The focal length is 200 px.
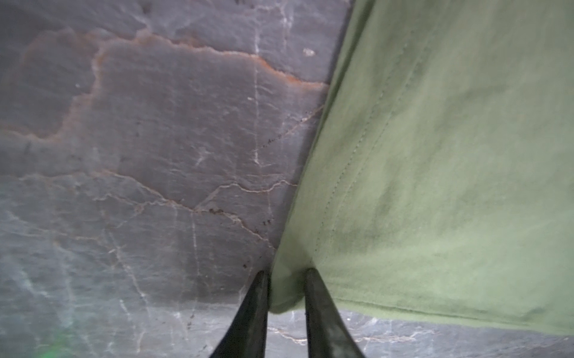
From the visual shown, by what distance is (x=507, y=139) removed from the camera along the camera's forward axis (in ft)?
0.28

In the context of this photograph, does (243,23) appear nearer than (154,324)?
Yes

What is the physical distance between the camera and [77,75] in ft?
0.22

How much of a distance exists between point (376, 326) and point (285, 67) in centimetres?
13.6

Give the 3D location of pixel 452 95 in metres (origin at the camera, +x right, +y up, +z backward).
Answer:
(0.065, 0.029, -0.078)

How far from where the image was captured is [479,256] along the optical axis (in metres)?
0.10

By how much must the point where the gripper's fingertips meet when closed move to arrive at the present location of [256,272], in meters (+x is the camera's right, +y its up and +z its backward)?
(-0.013, 0.007, -0.001)

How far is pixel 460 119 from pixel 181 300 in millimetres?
142

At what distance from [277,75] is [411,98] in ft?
0.17

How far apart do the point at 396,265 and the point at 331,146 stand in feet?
0.21

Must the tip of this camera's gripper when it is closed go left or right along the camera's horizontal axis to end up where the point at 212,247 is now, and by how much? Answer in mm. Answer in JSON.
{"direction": "left", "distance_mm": 32}

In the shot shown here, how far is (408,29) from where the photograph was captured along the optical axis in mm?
73

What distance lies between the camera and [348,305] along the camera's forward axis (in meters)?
0.10

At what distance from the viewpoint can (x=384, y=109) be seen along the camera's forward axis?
0.08m

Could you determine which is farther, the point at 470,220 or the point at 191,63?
the point at 470,220

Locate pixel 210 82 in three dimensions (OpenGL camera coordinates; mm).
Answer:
(-27, 30, -72)

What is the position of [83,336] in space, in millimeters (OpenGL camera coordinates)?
(-94, -71, -92)

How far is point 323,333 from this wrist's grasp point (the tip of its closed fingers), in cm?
3.5

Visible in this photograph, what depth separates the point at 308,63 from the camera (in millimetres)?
74

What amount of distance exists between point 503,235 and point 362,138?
0.293 feet

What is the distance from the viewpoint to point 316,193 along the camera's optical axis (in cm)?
8.7

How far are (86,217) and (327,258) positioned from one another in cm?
10.1

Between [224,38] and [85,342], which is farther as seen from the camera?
[85,342]

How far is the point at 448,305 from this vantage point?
112 mm

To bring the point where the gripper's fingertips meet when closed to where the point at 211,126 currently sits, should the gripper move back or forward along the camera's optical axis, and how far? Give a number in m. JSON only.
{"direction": "back", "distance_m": 0.018}
